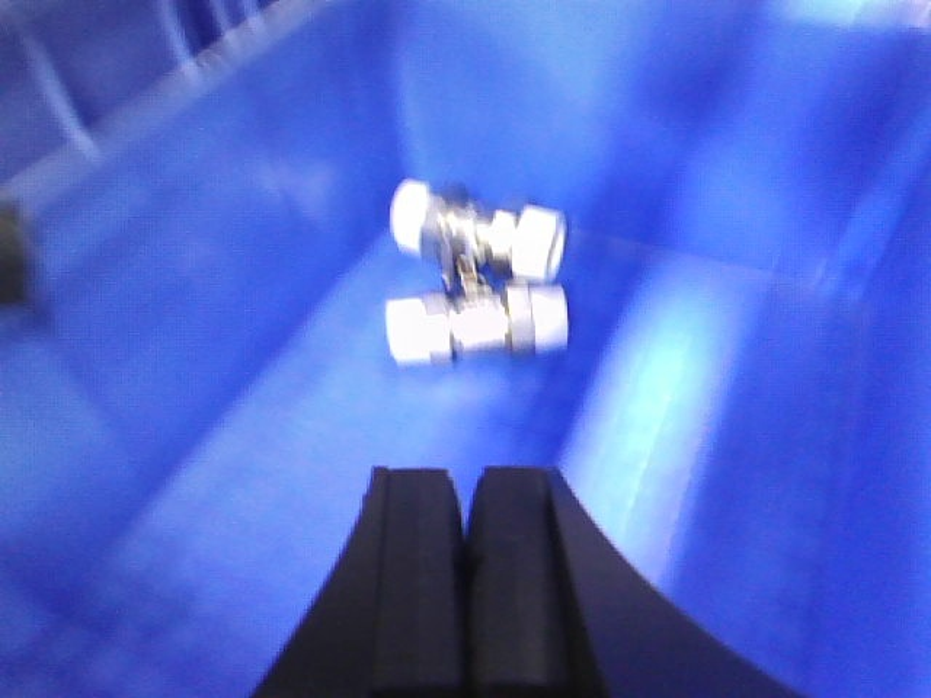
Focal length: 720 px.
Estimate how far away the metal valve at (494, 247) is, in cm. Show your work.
True span ≈ 10.7 cm
Endpoints: (391, 225), (561, 262)
Span in the image = √((561 - 391)² + (262 - 225)²) = 174 px
Distance = focal length × true span / span in the image = 720 × 10.7 / 174 = 44.3 cm
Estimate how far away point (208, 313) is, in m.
0.327
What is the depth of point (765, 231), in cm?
40.7
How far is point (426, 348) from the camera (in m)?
0.382
